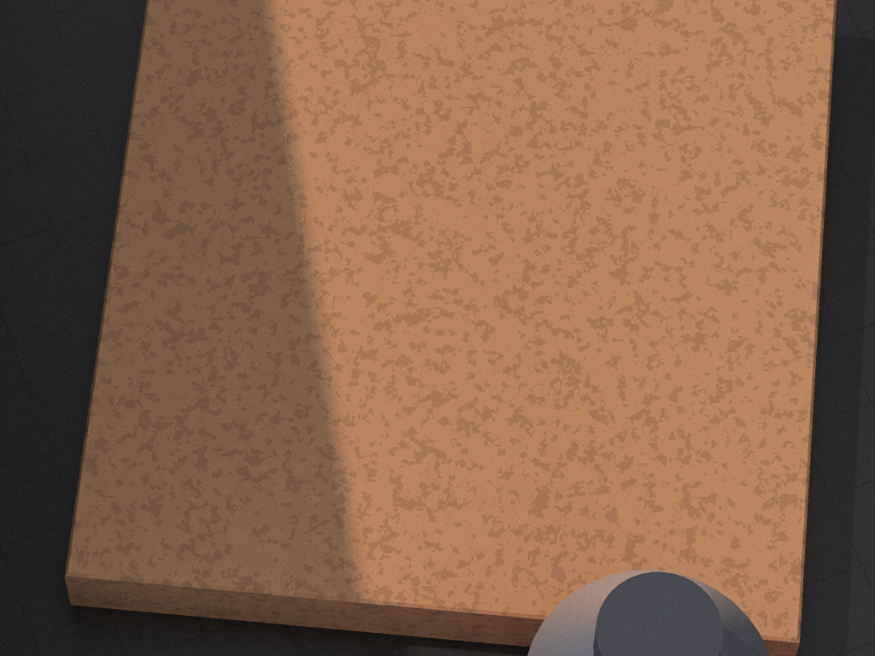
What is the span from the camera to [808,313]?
42.19 inches

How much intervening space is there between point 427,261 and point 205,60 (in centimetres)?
8.9

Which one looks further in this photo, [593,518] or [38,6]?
[38,6]

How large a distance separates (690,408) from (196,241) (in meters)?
0.14

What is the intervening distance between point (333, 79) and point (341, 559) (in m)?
0.14

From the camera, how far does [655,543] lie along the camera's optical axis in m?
1.04

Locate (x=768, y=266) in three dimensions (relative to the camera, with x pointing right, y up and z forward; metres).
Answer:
(0.091, 0.017, 1.078)

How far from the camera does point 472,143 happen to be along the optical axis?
1.09m

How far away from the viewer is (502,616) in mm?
1035

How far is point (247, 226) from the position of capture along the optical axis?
1.08 metres

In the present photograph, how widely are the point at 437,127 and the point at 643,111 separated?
58mm

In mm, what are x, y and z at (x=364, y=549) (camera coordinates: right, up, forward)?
(-19, -59, 1041)

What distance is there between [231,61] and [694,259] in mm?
143

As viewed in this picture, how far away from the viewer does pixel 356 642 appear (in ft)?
3.46

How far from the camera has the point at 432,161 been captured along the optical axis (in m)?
1.09

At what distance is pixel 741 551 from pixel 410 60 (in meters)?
0.17

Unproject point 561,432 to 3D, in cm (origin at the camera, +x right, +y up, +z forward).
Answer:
(3.4, -2.8, 105.6)

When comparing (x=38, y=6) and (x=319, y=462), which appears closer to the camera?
(x=319, y=462)

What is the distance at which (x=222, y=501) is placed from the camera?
1.05m

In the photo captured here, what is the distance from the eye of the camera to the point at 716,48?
43.55 inches
